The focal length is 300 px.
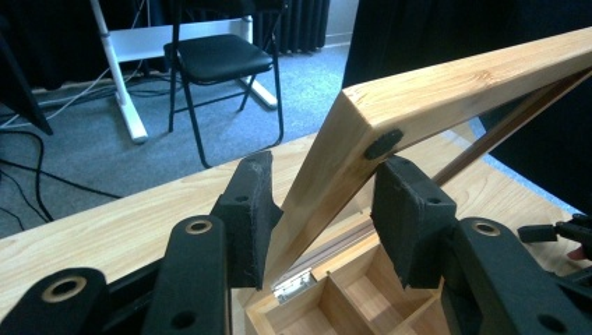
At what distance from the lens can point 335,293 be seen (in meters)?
0.273

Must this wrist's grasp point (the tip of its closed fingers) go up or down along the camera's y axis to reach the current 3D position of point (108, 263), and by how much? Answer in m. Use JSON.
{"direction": "down", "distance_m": 0.103}

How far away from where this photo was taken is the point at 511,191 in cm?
49.8

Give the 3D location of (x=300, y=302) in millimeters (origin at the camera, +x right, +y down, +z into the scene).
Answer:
(6, 122, 271)

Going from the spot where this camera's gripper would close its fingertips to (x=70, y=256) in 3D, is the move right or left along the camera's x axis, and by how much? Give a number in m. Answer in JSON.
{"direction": "left", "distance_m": 0.268}

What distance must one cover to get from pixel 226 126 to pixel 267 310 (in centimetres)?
140.8

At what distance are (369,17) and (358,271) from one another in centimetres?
128.5

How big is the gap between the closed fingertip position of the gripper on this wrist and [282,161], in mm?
395

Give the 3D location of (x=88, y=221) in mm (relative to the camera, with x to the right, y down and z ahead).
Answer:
(-261, 69, 380)

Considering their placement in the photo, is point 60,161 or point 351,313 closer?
point 351,313

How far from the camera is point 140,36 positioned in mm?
1532

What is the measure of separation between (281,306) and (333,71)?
7.013 feet

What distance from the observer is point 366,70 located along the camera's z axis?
1.462m

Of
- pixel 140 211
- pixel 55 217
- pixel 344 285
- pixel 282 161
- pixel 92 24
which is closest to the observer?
pixel 344 285

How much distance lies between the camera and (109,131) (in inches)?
57.76

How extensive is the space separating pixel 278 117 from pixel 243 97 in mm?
392

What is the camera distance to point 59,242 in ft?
1.165

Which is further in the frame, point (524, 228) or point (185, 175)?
point (185, 175)

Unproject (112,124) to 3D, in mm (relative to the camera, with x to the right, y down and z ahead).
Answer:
(-914, -211, 1507)

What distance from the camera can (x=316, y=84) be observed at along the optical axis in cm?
202.6

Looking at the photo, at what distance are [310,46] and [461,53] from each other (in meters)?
1.308

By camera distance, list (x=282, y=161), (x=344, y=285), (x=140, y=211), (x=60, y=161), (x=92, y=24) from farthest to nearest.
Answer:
(x=92, y=24)
(x=60, y=161)
(x=282, y=161)
(x=140, y=211)
(x=344, y=285)

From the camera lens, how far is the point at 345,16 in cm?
248.2

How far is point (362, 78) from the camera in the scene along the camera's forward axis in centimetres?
149.7

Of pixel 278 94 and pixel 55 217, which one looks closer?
pixel 55 217

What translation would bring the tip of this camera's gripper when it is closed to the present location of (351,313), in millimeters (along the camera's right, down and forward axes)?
(38, 120, 148)

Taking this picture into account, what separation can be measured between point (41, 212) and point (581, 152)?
1.846m
